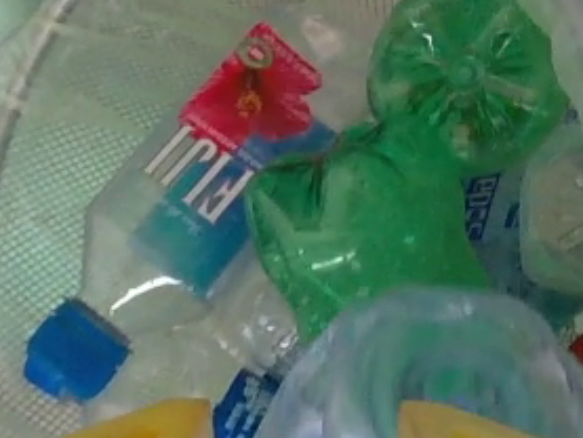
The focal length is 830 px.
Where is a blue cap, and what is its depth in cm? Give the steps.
Pixel: (70, 356)
Edges: (45, 392), (102, 316)
Size in the image = √((102 − 45)² + (392 − 316)²) = 95 px
Actual size ≈ 3.4 cm
Depth = focal length × actual size / size in the image = 830 × 3.4 / 95 = 29.7 cm
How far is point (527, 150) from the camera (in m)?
0.23
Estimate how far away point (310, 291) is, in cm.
22.5
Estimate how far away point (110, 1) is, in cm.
28.8
